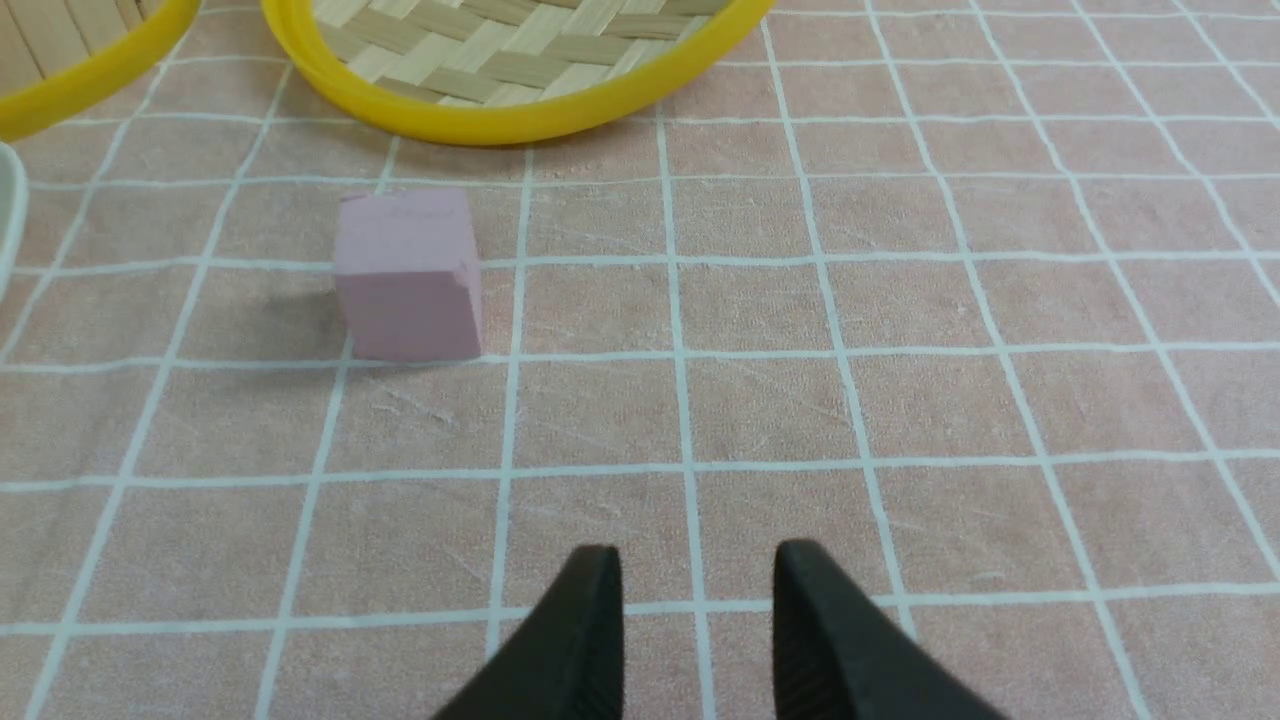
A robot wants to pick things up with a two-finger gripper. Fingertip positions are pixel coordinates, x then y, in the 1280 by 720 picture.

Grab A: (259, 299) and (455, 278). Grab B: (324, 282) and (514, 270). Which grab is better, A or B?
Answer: B

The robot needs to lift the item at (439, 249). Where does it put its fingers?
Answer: [[317, 306], [517, 290]]

